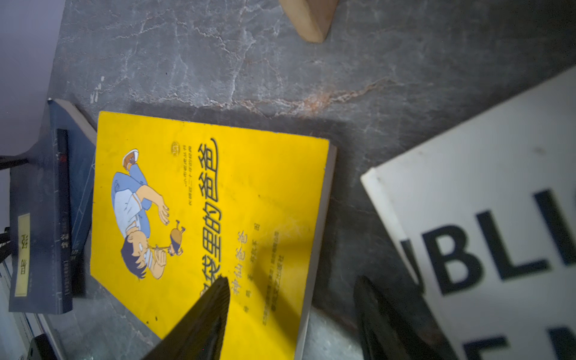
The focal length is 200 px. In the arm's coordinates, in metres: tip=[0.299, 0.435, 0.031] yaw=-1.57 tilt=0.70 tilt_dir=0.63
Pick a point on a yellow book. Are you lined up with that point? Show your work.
Yellow book: pixel (217, 204)
Going straight down, the gripper lands at: (289, 288)
Offset right in the image ≈ -0.045 m
Offset up in the image ≈ 0.036 m
Image right, in the arm's axes = (cos(yaw), sin(yaw)) = (cos(-1.57), sin(-1.57)) = (0.001, -1.000)
Image up, in the arm's axes = (-sin(yaw), cos(yaw)) = (1.000, 0.001)
Move = offset right × image right + offset up × image up = -0.045 × (0.001, -1.000) + 0.036 × (1.000, 0.001) = (0.036, 0.045) m
Target = tip + move = (0.299, 0.435) + (0.036, 0.045) = (0.335, 0.480) m
Distance to move = √(0.036² + 0.045²) = 0.058 m
Lined up (within 0.02 m)? 0.058 ≥ 0.02, so no
